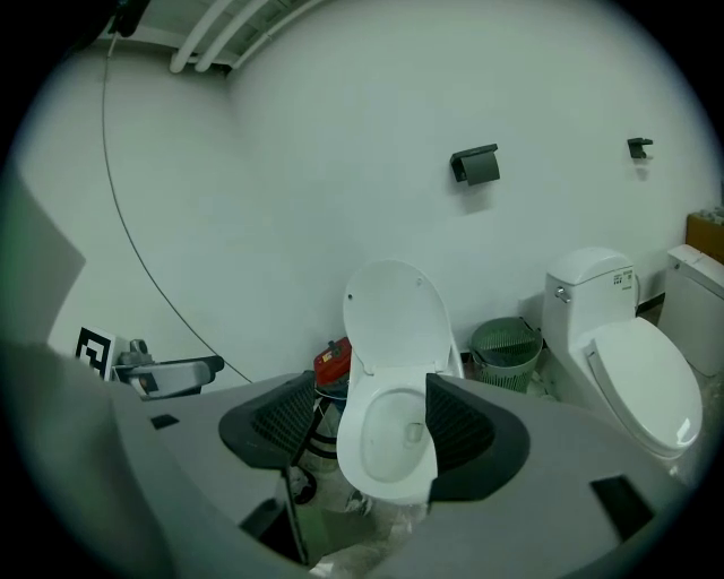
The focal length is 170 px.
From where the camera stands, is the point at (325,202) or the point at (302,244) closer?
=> point at (325,202)
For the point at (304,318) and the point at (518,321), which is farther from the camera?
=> point at (304,318)
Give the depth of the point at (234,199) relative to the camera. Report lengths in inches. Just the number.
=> 31.1
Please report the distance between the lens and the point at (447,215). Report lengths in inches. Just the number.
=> 26.9
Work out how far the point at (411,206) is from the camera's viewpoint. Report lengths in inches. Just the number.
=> 28.3
